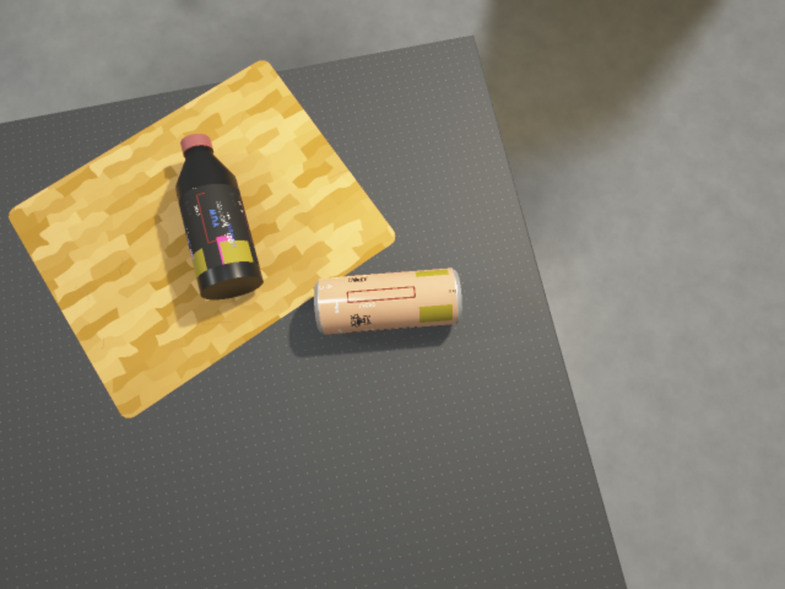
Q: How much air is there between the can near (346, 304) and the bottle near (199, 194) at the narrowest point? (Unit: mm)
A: 51 millimetres
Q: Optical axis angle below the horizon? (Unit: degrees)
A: 77 deg
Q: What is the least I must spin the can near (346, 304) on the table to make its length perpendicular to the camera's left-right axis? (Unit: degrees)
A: 88 deg
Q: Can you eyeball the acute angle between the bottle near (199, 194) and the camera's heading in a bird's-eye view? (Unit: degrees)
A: 15 deg
